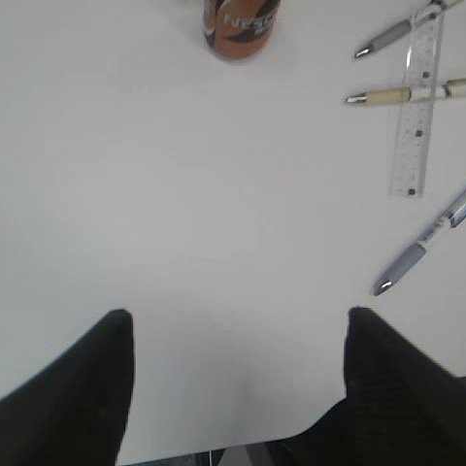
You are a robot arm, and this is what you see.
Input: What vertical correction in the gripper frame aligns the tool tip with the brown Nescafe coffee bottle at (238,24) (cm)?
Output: 7.8cm up
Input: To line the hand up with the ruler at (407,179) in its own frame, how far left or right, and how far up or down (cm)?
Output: 14.4cm to the right and 4.3cm down
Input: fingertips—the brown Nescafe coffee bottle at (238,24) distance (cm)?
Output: 28.3cm
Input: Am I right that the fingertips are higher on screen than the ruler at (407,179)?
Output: no
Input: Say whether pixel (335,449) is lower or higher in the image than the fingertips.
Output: lower
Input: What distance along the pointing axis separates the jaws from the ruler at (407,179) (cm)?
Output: 29.2cm
